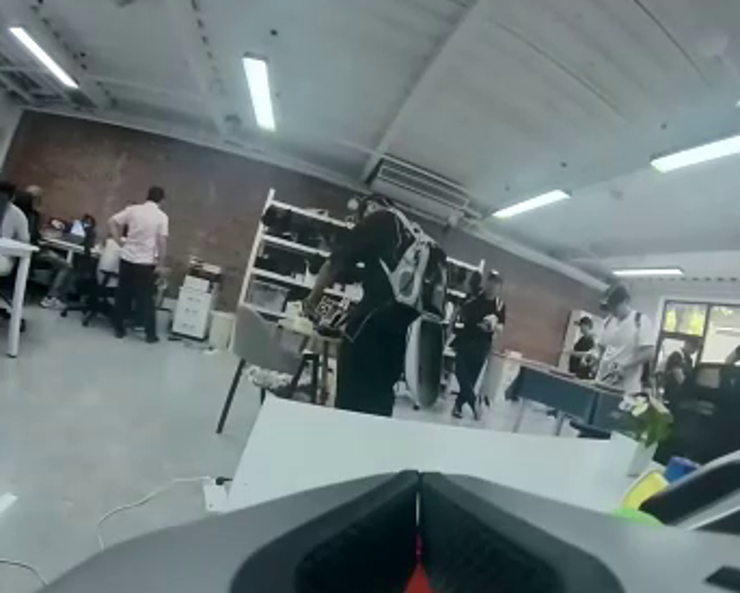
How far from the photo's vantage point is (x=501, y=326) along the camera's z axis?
3.255 m

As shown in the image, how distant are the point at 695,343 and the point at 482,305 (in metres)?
3.603

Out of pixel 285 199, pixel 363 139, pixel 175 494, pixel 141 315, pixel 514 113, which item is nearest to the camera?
pixel 175 494

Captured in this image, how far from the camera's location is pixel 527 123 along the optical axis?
2.516 m

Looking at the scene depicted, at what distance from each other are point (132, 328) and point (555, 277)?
5.700 metres

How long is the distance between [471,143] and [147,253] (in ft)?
11.161

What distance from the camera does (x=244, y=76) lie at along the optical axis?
2.950 metres

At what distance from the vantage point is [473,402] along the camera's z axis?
129.33 inches

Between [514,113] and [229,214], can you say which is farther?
[229,214]

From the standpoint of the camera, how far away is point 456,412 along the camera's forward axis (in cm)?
334.4

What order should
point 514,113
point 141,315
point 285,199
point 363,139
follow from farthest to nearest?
point 285,199 → point 363,139 → point 141,315 → point 514,113

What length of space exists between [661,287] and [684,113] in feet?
11.553

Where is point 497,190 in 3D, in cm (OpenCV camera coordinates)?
(163.6, -141.0, 397.6)

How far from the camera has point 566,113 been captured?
2.179 meters

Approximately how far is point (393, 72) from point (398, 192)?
193.6 cm

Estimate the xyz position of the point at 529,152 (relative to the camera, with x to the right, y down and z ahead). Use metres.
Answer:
(1.565, -1.484, 2.908)

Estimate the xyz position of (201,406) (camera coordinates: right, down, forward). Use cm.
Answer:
(-115.2, 72.6, 204.8)

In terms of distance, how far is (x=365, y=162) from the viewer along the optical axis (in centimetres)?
422.7

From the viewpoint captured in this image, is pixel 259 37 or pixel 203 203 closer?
pixel 259 37

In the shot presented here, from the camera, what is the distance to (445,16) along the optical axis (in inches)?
67.96

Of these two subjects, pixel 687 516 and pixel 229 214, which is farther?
pixel 229 214

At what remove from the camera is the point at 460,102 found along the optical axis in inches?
100.50

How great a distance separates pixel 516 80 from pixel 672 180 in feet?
6.066
